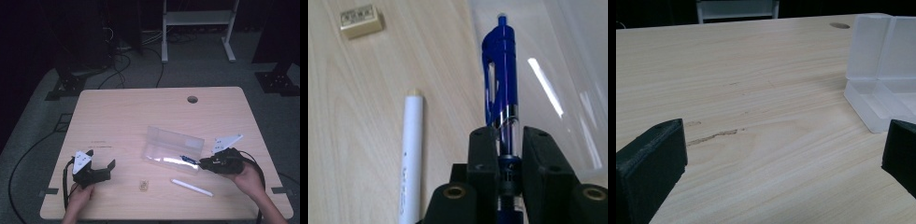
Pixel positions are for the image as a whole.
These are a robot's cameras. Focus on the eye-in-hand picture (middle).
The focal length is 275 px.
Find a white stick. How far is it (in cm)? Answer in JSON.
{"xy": [410, 160], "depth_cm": 17.5}
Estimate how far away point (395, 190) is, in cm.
17.9
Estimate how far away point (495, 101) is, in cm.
9.8
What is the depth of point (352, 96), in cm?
21.2
